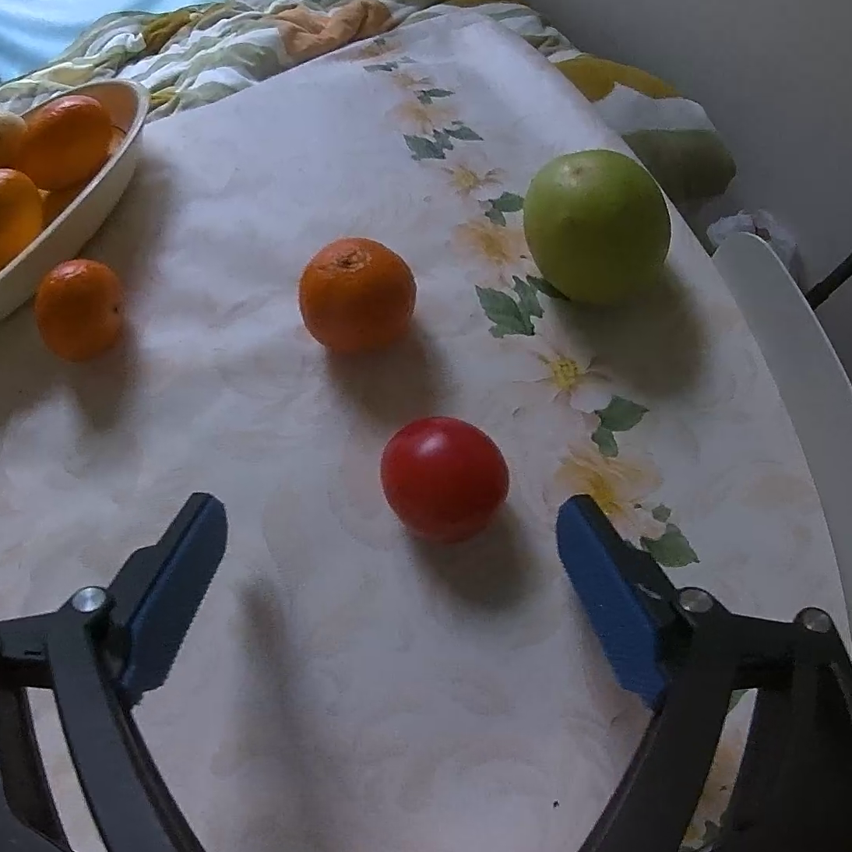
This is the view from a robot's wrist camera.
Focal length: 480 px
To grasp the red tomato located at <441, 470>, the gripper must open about 3 centimetres.
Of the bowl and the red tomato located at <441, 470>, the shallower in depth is the red tomato.
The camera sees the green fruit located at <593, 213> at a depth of 13 centimetres.
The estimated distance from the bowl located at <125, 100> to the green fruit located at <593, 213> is 26 centimetres.
